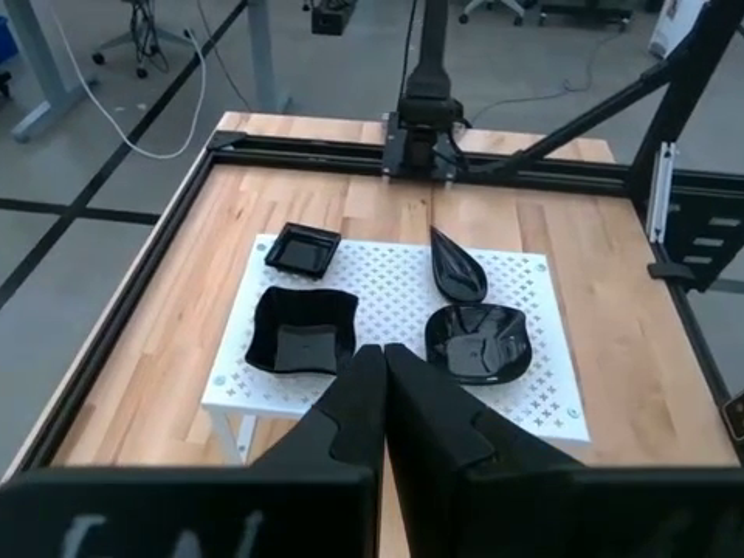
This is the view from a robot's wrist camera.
<question>Am I right that the glossy black leaf-shaped mini plate at (479, 347) is wider than 7 inches?</question>
<answer>No</answer>
<question>what length is the teardrop-shaped mini plate at (458, 272)</question>
<answer>Probably 2.8 inches.</answer>
<question>How wide is the small black plate at (303, 250) from the gripper's point of view?</question>
<answer>My estimate is 2.5 inches.</answer>
